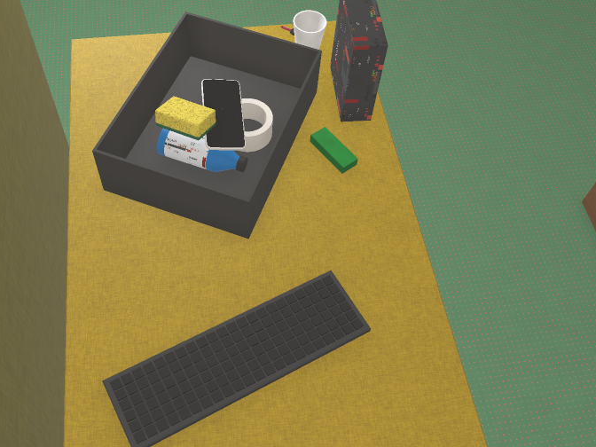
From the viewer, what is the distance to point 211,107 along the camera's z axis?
1.326 meters

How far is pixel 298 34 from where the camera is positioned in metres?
1.482

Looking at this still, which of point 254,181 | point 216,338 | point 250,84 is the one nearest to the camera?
point 216,338

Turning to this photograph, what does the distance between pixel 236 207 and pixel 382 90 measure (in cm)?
167.9

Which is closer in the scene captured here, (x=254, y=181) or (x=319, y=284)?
(x=319, y=284)

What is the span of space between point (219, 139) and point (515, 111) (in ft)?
5.772

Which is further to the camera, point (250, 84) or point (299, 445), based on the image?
point (250, 84)

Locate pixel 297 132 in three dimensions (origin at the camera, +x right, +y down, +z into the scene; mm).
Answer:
(-1, -187, 1413)

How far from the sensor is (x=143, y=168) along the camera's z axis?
1201 millimetres

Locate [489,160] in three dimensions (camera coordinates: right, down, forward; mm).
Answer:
(709, -232, 2573)

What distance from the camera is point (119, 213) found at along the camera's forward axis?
4.212ft

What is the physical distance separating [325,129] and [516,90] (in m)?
1.642

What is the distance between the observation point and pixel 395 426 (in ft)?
3.609

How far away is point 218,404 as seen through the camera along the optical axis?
1.084 metres

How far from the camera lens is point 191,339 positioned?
1.141 m

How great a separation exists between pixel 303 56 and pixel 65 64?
163.0 cm

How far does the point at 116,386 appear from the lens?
108.6cm
